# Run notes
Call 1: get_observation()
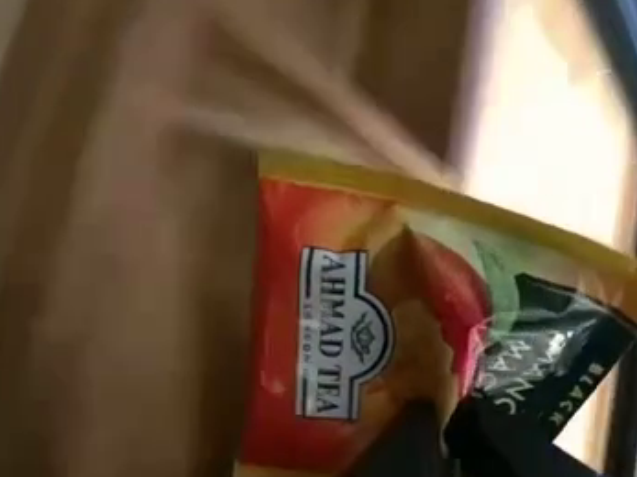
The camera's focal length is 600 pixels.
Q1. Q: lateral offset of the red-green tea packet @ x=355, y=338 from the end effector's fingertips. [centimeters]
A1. left: 1.9 centimetres

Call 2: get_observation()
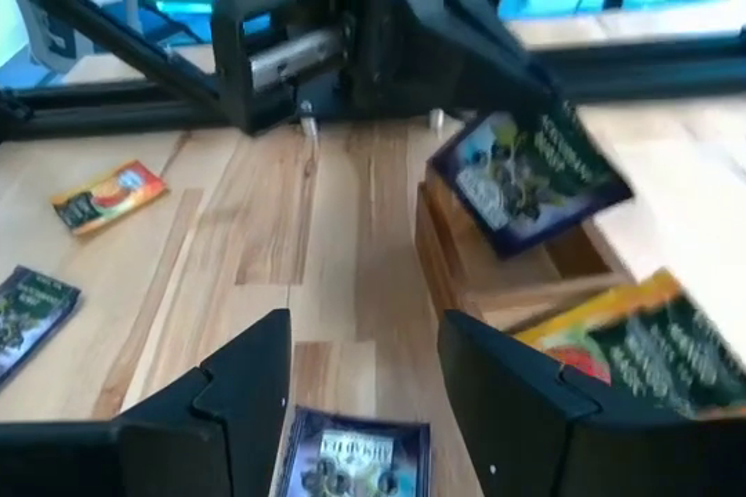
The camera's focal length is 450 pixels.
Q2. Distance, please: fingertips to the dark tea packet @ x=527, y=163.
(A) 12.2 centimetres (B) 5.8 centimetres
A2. (A)

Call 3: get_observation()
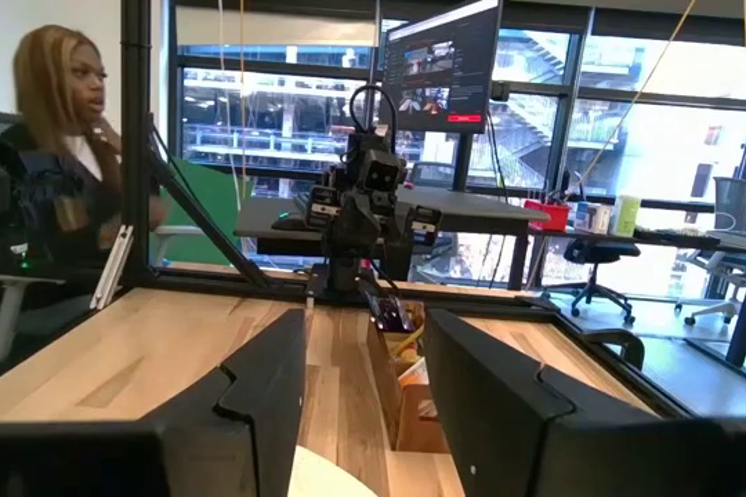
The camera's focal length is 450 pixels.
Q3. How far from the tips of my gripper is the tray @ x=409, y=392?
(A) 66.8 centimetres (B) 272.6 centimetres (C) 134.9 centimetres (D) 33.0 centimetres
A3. (D)

